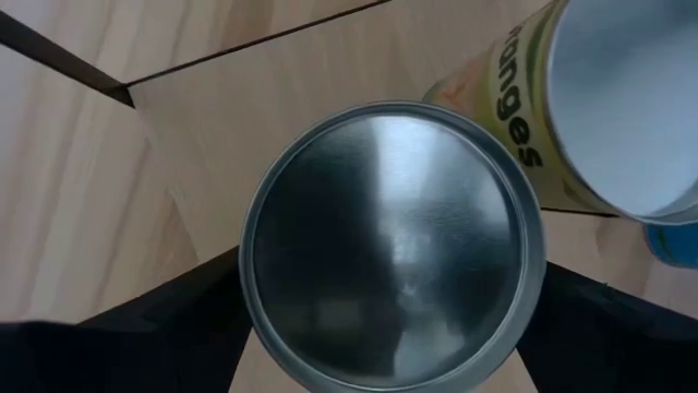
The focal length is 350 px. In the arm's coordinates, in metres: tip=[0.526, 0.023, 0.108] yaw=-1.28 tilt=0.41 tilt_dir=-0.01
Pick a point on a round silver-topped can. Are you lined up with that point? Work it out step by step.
Round silver-topped can: pixel (394, 247)
Where the gripper would land: (384, 261)
Error right in the picture ≈ -0.005 m (as if seen from straight overhead; perspective puts the point's pixel right of the landing spot)
Error up in the picture ≈ 0.008 m
Picture right, in the arm's axes = (cos(yaw), sin(yaw)) = (cos(-1.28), sin(-1.28)) = (0.287, -0.958)
Picture up, in the arm's axes = (-sin(yaw), cos(yaw)) = (0.958, 0.287)
Move = error right × picture right + error up × picture up = -0.005 × (0.287, -0.958) + 0.008 × (0.958, 0.287) = (0.006, 0.007) m
New position = tip + move = (0.526, 0.023) + (0.006, 0.007) = (0.532, 0.030) m
Distance to move = √(0.006² + 0.007²) = 0.009 m
Lined up (within 0.02 m)? 0.009 < 0.02, so yes
